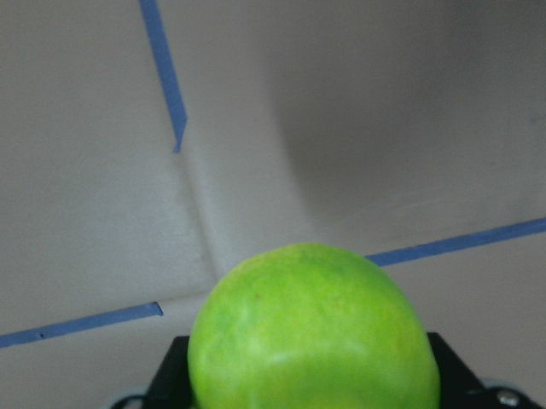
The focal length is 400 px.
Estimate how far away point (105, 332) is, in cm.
27.8
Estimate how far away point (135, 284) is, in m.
0.27
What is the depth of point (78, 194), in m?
0.25
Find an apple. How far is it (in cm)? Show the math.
Location: (305, 327)
Opposite edges: (194, 325), (421, 325)
Size in the image = 421 - 194 = 227 px
Real size: about 8.4 cm
Depth = focal length * real size / size in the image = 400 * 8.4 / 227 = 14.8 cm
